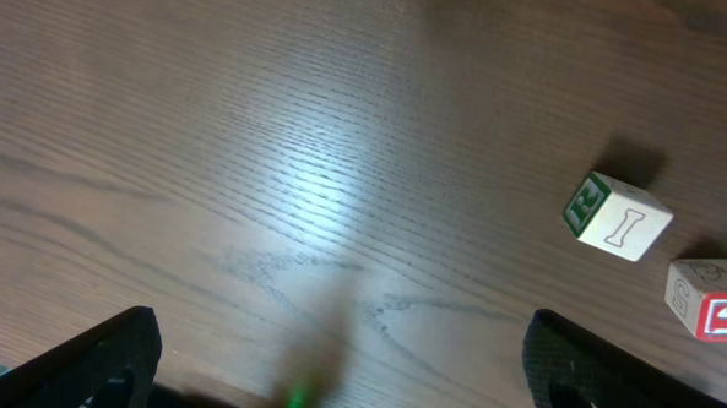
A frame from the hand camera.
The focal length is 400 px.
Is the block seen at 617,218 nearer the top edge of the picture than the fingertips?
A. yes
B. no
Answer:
A
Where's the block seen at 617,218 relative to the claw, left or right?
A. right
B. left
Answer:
A
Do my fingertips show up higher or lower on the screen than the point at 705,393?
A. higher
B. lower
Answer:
A
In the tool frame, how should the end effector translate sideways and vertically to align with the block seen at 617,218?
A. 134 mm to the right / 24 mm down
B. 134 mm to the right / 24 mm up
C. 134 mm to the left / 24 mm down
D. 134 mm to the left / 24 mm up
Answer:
A
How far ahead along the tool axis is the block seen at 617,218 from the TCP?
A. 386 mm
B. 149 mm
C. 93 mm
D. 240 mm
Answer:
C
